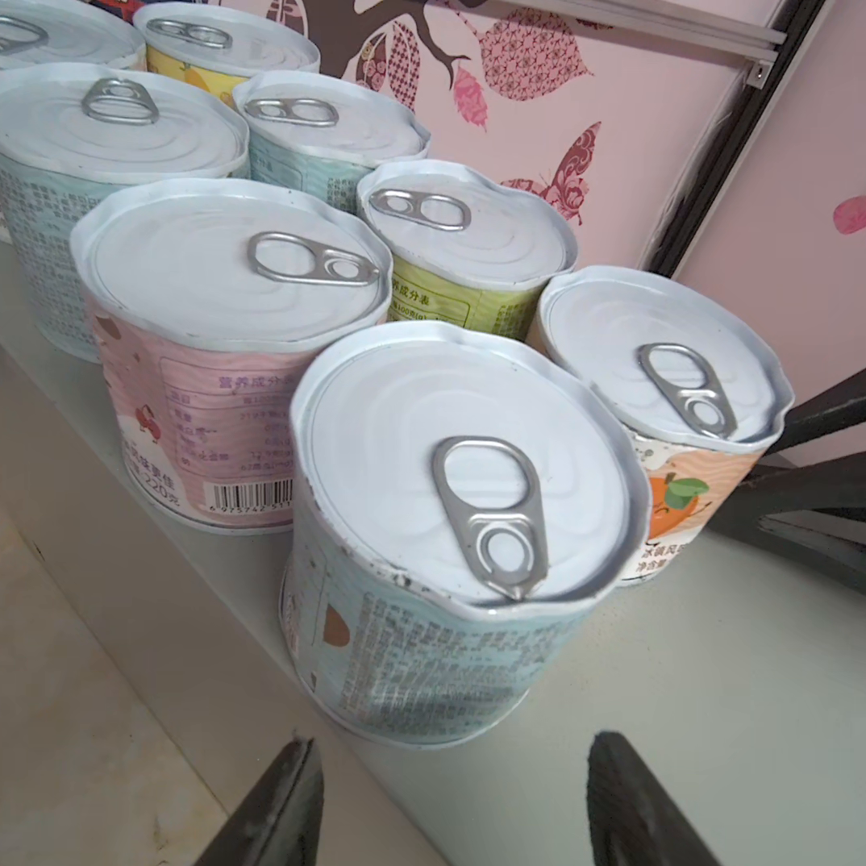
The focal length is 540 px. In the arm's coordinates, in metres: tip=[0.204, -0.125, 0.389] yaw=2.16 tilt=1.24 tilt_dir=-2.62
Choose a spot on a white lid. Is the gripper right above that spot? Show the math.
White lid: at (159, 247)
Spot straight below the gripper: (412, 823)
Offset right in the picture ≈ -0.076 m
Offset up in the picture ≈ 0.095 m
Picture right, in the arm's axes = (cos(yaw), sin(yaw)) = (cos(2.16), sin(2.16)) = (-0.556, 0.831)
Picture up, in the arm's axes = (-sin(yaw), cos(yaw)) = (-0.831, -0.556)
Move = offset right * picture right + offset up * picture up = -0.076 * (-0.556, 0.831) + 0.095 * (-0.831, -0.556) = (-0.037, -0.116) m
Target = tip + move = (0.204, -0.125) + (-0.037, -0.116) = (0.167, -0.241) m
Length of the move = sqrt((-0.037)^2 + (-0.116)^2) = 0.122 m
Lined up (within 0.02 m)? 0.122 >= 0.02, so no
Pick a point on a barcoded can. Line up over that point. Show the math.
Barcoded can: at (470, 489)
Spot straight below the gripper: (412, 823)
Offset right in the picture ≈ -0.001 m
Offset up in the picture ≈ 0.039 m
Picture right, in the arm's axes = (cos(yaw), sin(yaw)) = (cos(2.16), sin(2.16)) = (-0.556, 0.831)
Picture up, in the arm's axes = (-sin(yaw), cos(yaw)) = (-0.831, -0.556)
Move = offset right * picture right + offset up * picture up = -0.001 * (-0.556, 0.831) + 0.039 * (-0.831, -0.556) = (-0.032, -0.023) m
Target = tip + move = (0.204, -0.125) + (-0.032, -0.023) = (0.172, -0.148) m
Length of the move = sqrt((-0.032)^2 + (-0.023)^2) = 0.039 m
Lined up to begin with (within 0.02 m)? 0.039 >= 0.02, so no
